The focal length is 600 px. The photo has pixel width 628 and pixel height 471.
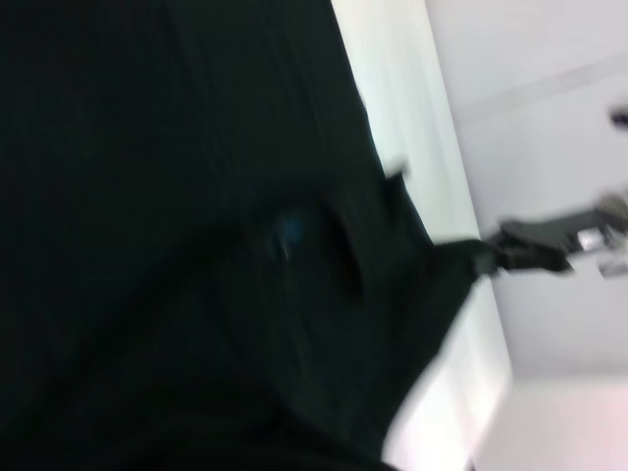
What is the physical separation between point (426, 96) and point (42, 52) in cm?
62.6

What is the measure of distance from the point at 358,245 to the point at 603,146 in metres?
0.54

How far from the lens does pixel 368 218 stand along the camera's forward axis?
1.684 feet

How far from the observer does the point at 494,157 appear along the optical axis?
2.976 ft

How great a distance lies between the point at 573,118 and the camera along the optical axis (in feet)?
2.80

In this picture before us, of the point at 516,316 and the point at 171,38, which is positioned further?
the point at 516,316

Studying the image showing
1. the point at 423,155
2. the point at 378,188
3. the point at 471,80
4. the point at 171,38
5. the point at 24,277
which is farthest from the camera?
the point at 471,80

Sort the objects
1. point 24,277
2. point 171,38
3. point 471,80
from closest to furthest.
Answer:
point 24,277
point 171,38
point 471,80

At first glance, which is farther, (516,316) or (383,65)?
(516,316)

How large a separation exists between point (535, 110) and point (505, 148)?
6.6 cm

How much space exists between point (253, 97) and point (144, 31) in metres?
0.10

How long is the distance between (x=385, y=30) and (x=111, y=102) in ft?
1.61

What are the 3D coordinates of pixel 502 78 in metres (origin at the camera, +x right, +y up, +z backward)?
(0.287, 0.235, -0.884)

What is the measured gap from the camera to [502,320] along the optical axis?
0.96 m

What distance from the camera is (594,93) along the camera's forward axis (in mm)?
836

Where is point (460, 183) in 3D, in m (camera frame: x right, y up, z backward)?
(0.226, 0.081, -0.881)

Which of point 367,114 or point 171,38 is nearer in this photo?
point 171,38

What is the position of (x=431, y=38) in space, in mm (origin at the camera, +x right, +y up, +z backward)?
(185, 299, -899)

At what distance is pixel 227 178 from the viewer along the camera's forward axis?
350mm

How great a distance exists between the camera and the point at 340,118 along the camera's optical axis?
51.8 centimetres

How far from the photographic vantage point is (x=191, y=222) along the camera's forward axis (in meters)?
0.31

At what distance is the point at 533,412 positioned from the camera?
89.9 centimetres

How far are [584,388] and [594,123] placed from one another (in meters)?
0.40
